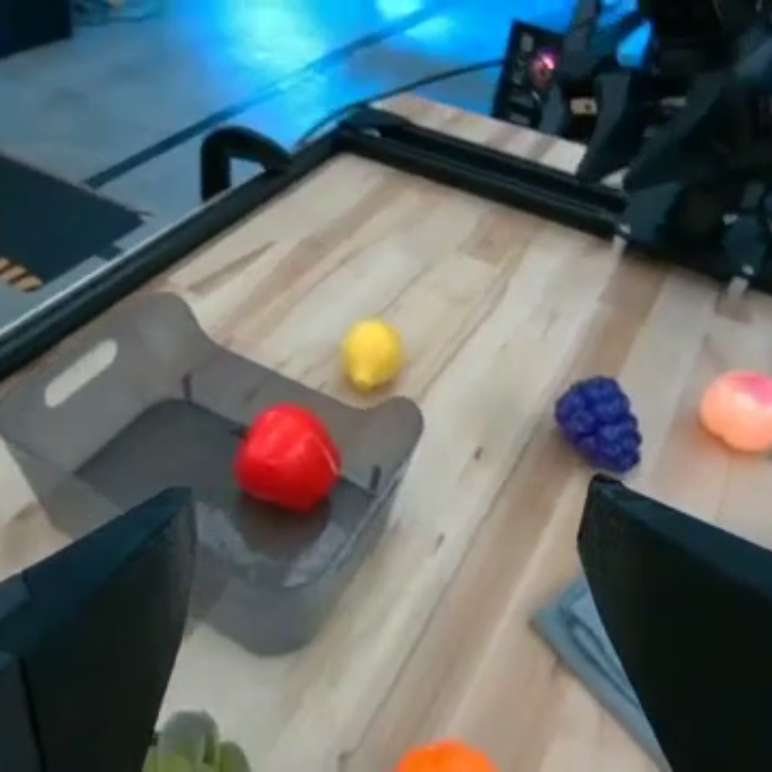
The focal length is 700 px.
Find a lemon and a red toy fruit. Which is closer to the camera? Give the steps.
Lemon: at (372, 350), depth ≈ 47.1 cm
Red toy fruit: at (286, 453), depth ≈ 38.1 cm
Comparison: 38.1 < 47.1
Closer: red toy fruit
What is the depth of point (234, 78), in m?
3.339
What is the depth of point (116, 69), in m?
3.359
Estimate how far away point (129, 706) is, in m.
0.081
